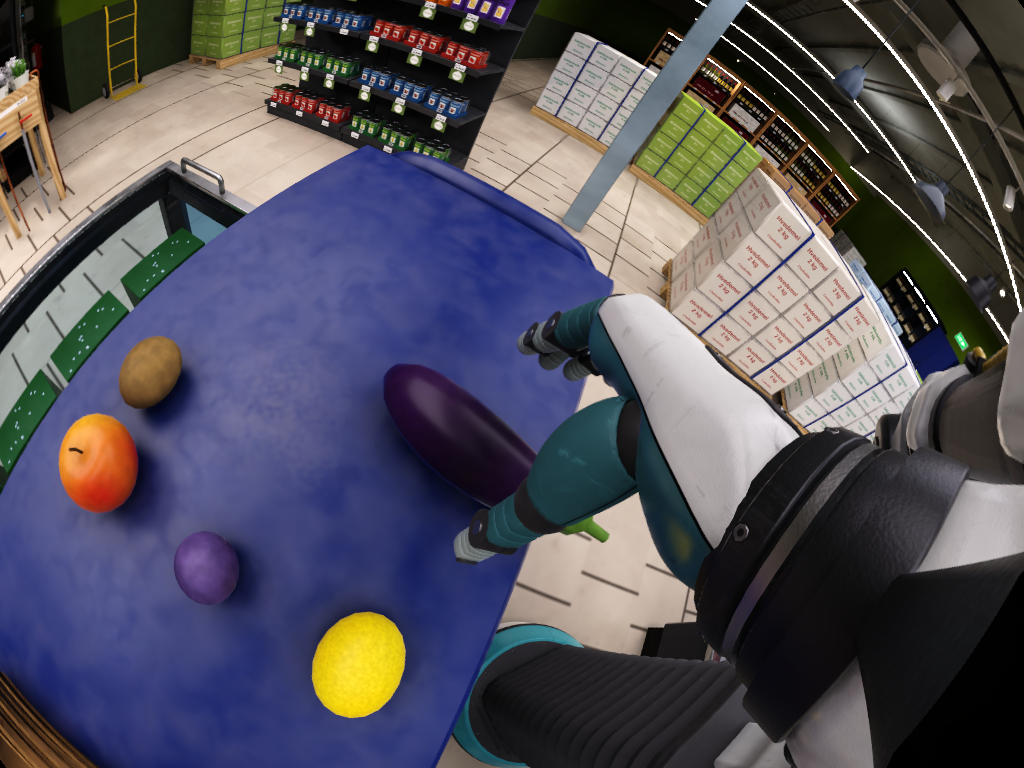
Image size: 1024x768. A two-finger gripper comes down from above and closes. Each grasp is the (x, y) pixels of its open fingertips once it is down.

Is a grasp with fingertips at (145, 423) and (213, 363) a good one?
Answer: No

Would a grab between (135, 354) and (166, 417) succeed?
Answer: Yes

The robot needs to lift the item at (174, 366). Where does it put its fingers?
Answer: [[123, 407], [190, 351]]

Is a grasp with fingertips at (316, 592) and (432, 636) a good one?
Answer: No

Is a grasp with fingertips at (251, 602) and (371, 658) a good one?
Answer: No

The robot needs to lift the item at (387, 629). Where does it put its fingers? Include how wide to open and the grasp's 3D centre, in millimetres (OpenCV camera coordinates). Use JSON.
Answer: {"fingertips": [[303, 640], [414, 677]], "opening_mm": 77, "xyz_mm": [-99, 179, 188]}

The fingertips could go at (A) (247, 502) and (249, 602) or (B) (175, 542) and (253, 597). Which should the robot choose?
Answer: B

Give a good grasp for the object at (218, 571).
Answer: [[214, 519], [214, 618]]

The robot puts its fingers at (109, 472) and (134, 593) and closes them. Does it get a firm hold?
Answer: No

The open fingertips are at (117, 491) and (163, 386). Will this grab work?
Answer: No

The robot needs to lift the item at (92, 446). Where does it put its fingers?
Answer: [[78, 518], [122, 409]]

